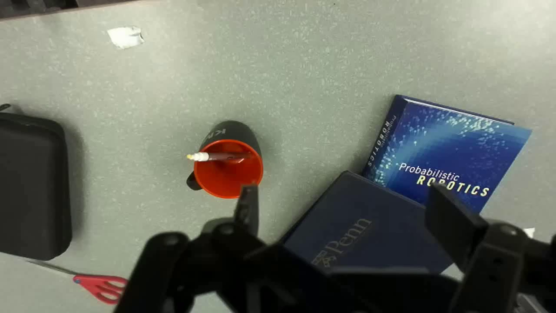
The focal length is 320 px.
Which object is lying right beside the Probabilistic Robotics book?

A dark book or folder marked 'Penn' is lying next to it.

What's the depth of the spot near 219,157 in this frame in centimeters?

41.3 centimeters

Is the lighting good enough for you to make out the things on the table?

Yes, the table is lit well enough to make things out, though your gripper looks very dark.

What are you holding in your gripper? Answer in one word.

Nothing

